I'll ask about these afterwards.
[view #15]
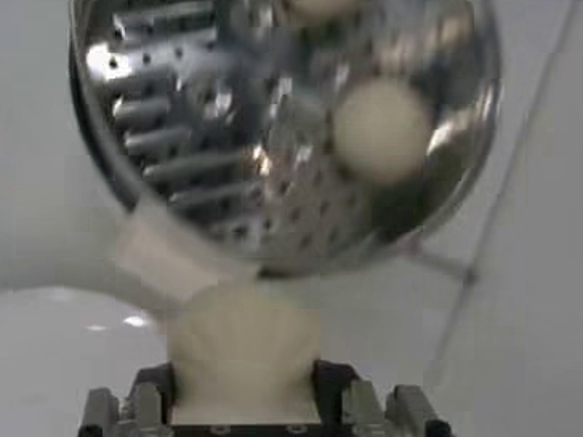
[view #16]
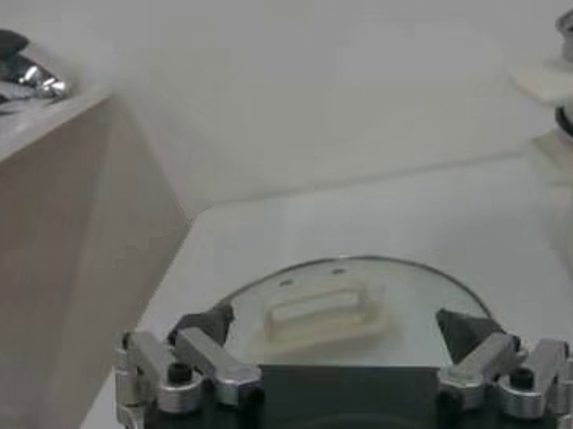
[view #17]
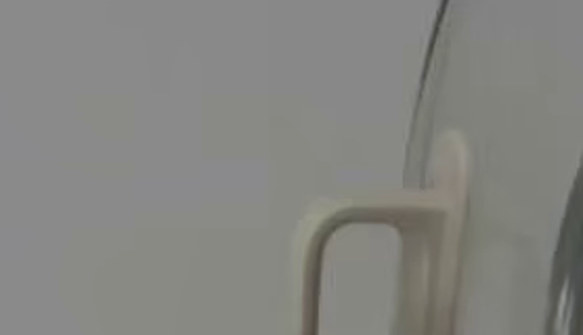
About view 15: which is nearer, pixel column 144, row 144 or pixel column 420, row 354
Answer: pixel column 144, row 144
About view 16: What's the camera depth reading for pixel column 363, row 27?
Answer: 25.5 in
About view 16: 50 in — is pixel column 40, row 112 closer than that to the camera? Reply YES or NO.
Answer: YES
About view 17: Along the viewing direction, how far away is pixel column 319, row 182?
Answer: 19.9 in
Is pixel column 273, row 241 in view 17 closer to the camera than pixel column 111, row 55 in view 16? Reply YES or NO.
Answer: YES
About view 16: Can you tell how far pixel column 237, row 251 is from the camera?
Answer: 25.1 in
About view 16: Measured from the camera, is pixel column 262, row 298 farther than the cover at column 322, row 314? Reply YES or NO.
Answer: YES
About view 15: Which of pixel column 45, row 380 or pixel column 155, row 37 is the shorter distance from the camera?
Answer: pixel column 155, row 37
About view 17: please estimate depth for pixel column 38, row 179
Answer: 19.3 in
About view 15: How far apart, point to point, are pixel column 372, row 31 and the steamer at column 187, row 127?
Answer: 6.9 in
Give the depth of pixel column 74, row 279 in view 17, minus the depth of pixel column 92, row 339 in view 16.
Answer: -16.5 in
